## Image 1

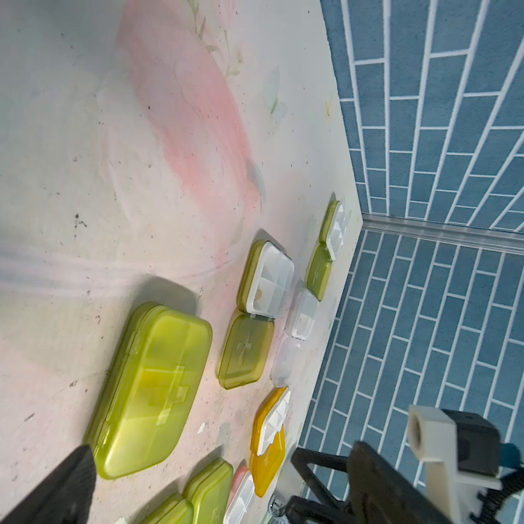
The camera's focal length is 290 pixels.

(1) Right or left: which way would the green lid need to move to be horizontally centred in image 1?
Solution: right
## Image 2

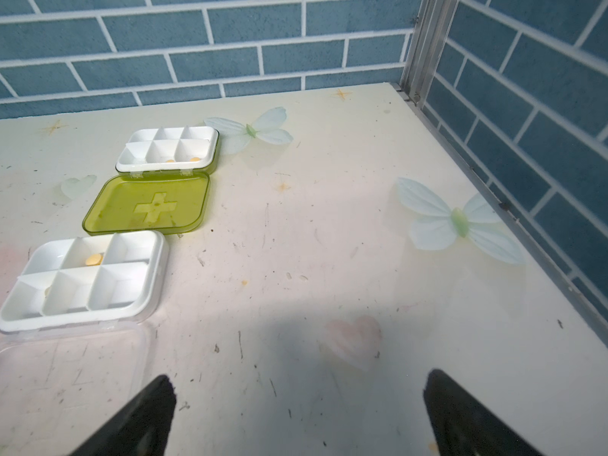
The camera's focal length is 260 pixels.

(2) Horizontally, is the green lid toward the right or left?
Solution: left
